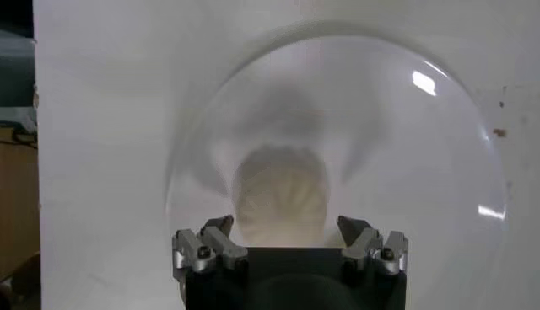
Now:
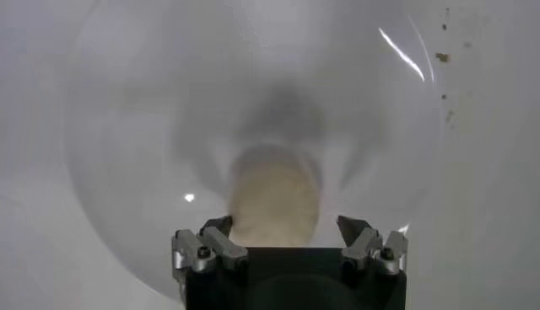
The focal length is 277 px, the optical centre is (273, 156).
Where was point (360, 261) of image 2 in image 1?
on the gripper
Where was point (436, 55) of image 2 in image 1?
[494, 130]
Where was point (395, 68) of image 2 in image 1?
[458, 148]
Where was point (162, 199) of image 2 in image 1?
hidden
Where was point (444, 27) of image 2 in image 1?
[501, 104]
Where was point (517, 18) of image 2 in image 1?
out of view
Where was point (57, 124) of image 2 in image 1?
[157, 213]
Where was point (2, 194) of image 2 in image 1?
[111, 277]
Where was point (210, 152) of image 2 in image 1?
[291, 233]
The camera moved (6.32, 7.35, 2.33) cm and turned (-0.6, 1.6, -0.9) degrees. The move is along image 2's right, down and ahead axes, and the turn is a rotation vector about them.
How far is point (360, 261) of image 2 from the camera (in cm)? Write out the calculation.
Same point in image 1: it moves with the camera, so can't triangulate
Depth ~ 14.7 cm
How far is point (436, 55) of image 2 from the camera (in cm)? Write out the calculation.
Same point in image 1: (494, 130)
Lens distortion: small
With the camera's turn undone = (494, 130) rotated by (0.6, -1.6, 0.9) degrees = (482, 131)
Parallax in y = 131 - 55 = 76 px
Pixels from centre = 131 - 156 = -25 px
Depth = (focal length * move down - pixels from centre * move ahead) / parallax = (277 * 7.35 - (-25) * 2.33) / 76 = (2035.95 - (-58.25)) / 76 = 2094.2 / 76 = 27.6 cm
